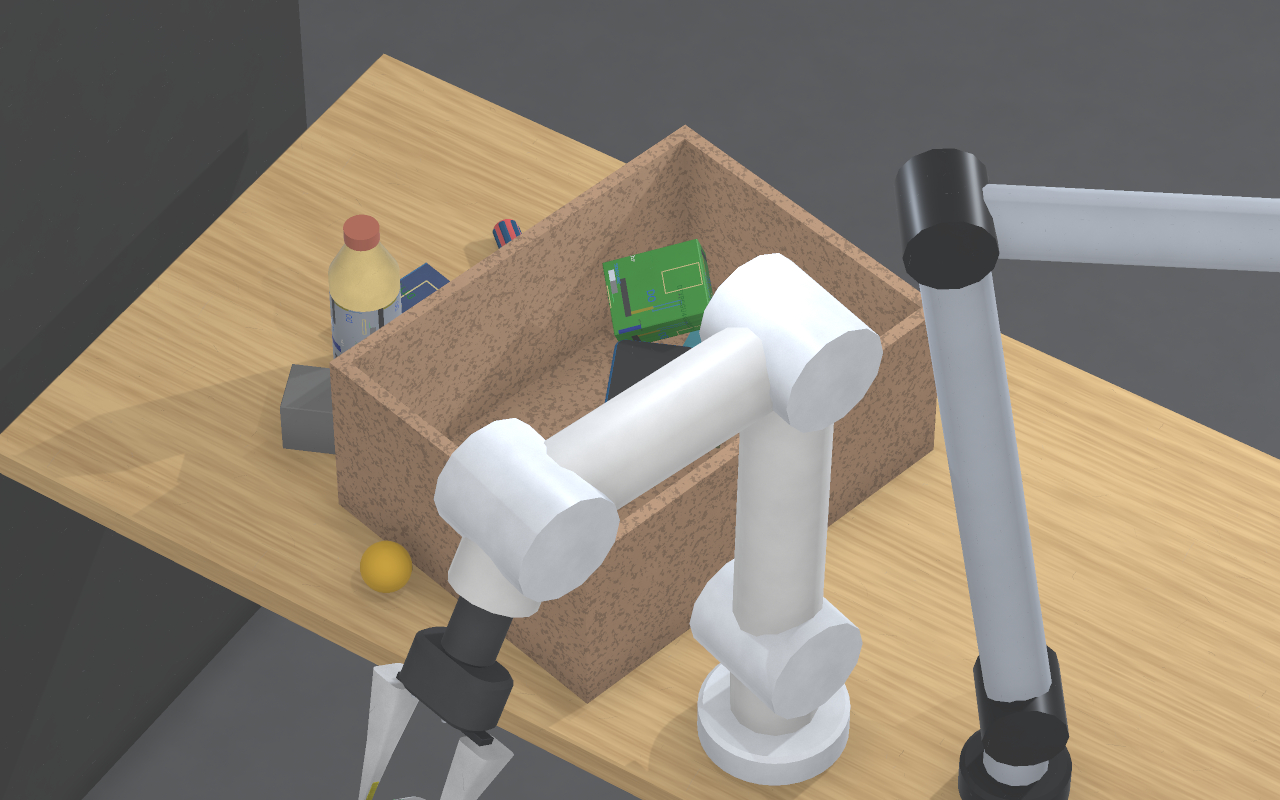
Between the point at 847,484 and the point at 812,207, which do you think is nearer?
the point at 847,484

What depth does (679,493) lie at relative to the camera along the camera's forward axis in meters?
3.995

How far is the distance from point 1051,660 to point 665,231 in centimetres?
60.4

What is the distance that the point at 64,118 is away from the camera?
4359 millimetres

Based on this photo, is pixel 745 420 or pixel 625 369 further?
pixel 625 369

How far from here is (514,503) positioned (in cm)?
362.1

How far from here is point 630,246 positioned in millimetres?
4302

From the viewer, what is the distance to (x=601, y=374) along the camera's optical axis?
431.4 centimetres

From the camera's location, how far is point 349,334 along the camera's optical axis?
4.250 metres

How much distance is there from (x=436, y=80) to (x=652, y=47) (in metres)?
1.107

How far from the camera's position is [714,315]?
3721 millimetres

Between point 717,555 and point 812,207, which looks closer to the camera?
point 717,555

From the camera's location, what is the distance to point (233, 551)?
13.717 feet

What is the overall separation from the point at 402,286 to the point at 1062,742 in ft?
2.552

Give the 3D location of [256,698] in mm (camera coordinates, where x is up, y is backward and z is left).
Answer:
(-294, -5007, 378)

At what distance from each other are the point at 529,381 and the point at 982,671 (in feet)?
1.915

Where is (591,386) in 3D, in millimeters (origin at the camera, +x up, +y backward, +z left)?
(11, -4305, 41)

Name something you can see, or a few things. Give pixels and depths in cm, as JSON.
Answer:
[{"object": "box", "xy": [658, 292], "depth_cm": 421.5}]
